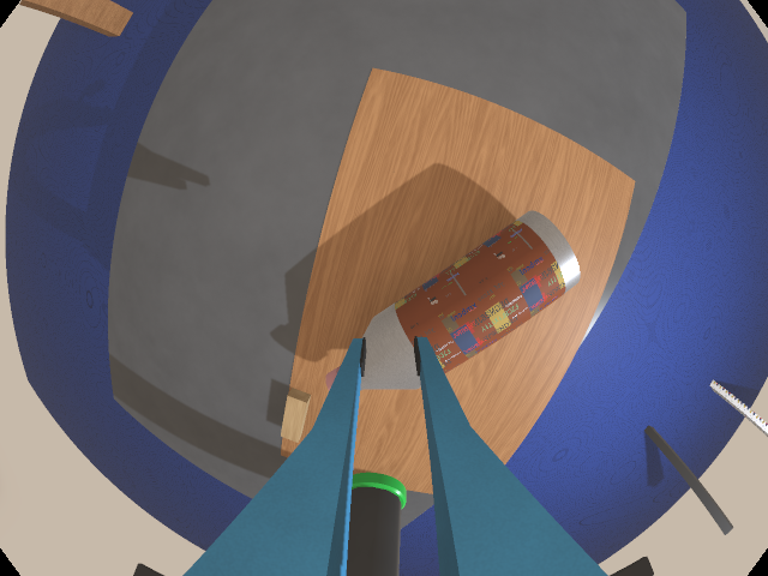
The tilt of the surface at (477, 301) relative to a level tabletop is 22°.
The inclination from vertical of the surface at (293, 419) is 90°.
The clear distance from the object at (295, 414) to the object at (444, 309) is 0.054 meters.
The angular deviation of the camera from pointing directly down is 15°.
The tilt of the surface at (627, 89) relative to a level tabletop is 0°.
